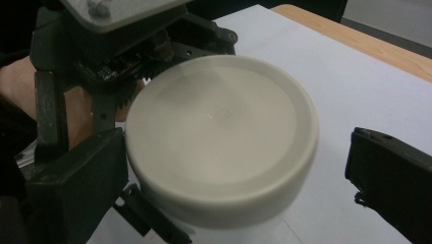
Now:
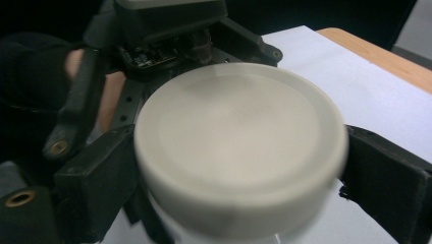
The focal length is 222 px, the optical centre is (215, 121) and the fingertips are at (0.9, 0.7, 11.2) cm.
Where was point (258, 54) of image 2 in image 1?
[215, 39]
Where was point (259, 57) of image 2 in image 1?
[216, 42]
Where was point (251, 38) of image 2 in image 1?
[206, 25]
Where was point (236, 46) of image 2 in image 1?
[192, 35]
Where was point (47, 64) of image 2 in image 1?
out of view
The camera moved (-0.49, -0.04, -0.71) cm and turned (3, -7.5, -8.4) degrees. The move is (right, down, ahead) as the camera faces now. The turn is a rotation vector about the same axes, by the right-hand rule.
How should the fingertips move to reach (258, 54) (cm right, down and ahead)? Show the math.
In image 1: (215, 39)
Lens distortion: small
Corrected for the turn = (215, 39) rotated by (-3, 7.5, 8.4) degrees = (255, 54)
Disparity in x = 255 − 258 = -3 px, too small to triangulate
Depth ≈ 14.3 cm
Right of the camera = (x − centre x) × depth ÷ focal length = (258 − 215) × 14.3 ÷ 222 = 2.8 cm
Down from the camera = (y − centre y) × depth ÷ focal length = (54 − 121) × 14.3 ÷ 222 = -4.3 cm
Offset = (right, down, depth) − fingertips = (2.8, -4.3, 14.3) − (0.9, 0.7, 11.2) = (1.9, -5.0, 3.1) cm
If I closed now, would that point be between the fingertips? no
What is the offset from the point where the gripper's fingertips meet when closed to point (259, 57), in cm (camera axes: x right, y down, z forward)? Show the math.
In image 1: (216, 42)
Lens distortion: small
Corrected for the turn = (216, 42) rotated by (-3, 7.5, 8.4) degrees = (256, 57)
Disparity in x = 256 − 259 = -3 px, too small to triangulate
Depth ≈ 14.5 cm
Right of the camera = (x − centre x) × depth ÷ focal length = (259 − 215) × 14.5 ÷ 222 = 2.9 cm
Down from the camera = (y − centre y) × depth ÷ focal length = (57 − 121) × 14.5 ÷ 222 = -4.2 cm
Offset = (right, down, depth) − fingertips = (2.9, -4.2, 14.5) − (0.9, 0.7, 11.2) = (2.0, -4.9, 3.3) cm
If I closed now, would that point be between the fingertips? no
